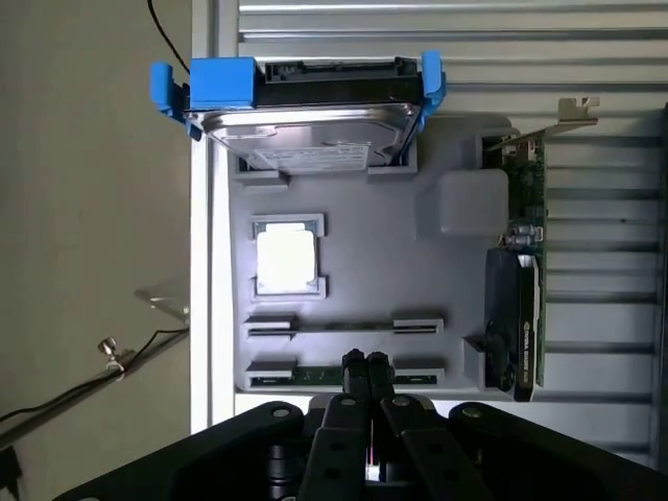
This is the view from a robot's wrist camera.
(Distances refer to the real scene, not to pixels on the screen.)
Query: How far is the spot at (x=149, y=283) away from the spot at (x=177, y=221)? A rough figure will do.
Result: Around 0.20 m.
Query: depth of the spot at (x=324, y=206)
A rough figure will do.
Result: Around 0.31 m.
Query: For this image, determine the depth of the spot at (x=134, y=321). A rough figure will do.
Result: Around 1.22 m.
Query: Say the depth of the spot at (x=319, y=115). A rough figure will do.
Result: Around 0.17 m.
Query: Where along the depth axis is the spot at (x=450, y=129), counting from the camera? A rough figure will do.
Result: Around 0.30 m.
Query: Of the spot at (x=177, y=221) and the spot at (x=243, y=62), which has the smaller depth?
Result: The spot at (x=243, y=62).
